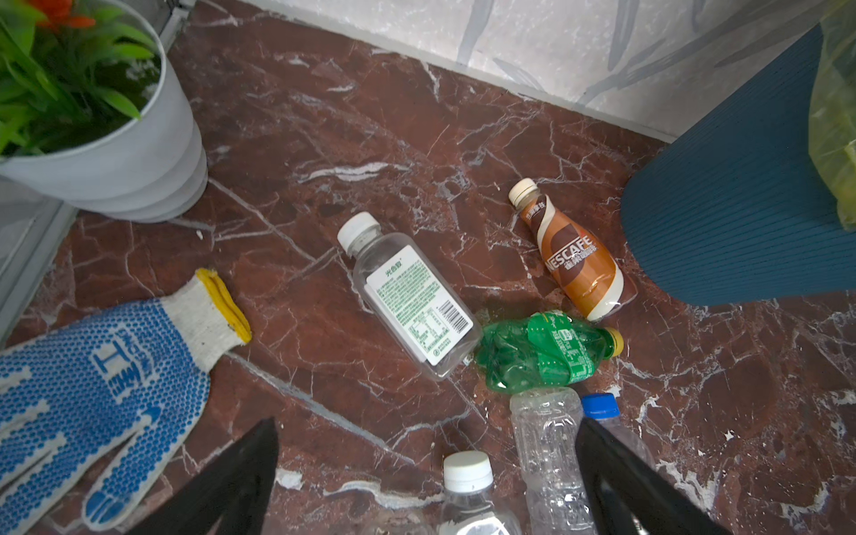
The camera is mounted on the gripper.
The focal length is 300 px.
Assuming x increases rightward, does the blue-dotted glove have a smaller x-coordinate than the image's centre pixel?
(a) yes
(b) no
(a)
The blue-dotted glove should sit in the middle of the final image. Trimming is not allowed, only adding canvas: which side, left or right?
(a) right
(b) left
(b)
If this photo were printed and then turned round through a full circle, which side would the white flower pot near <135, 175> be on, right or left?
(a) right
(b) left
(b)
